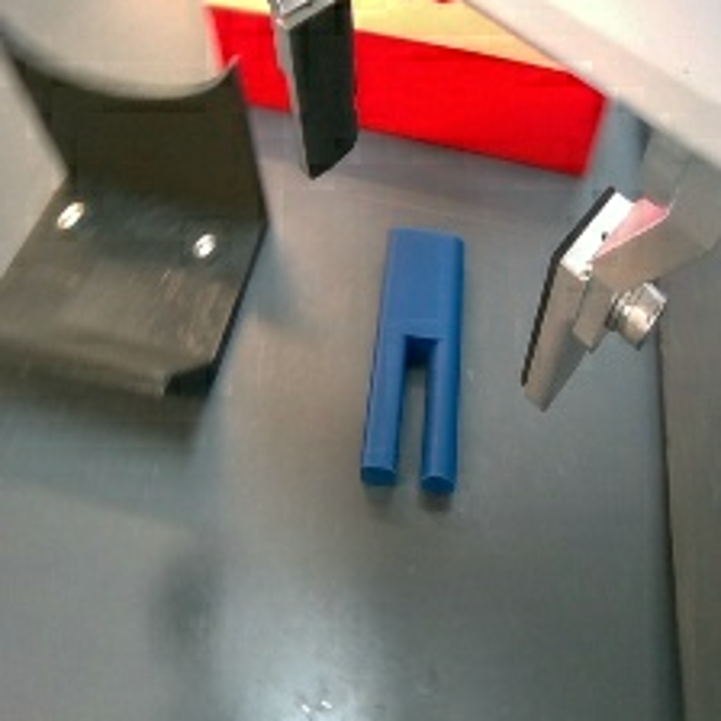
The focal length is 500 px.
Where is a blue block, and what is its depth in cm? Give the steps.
Pixel: (423, 307)
Endpoints: (375, 359), (459, 363)
Size in the image = √((459 − 375)² + (363 − 359)²) = 84 px
Actual size ≈ 3.7 cm
Depth = focal length × actual size ÷ size in the image = 500 × 3.7 ÷ 84 = 22.0 cm
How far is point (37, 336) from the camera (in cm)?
20.8
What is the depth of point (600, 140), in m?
0.31
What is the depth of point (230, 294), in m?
0.25
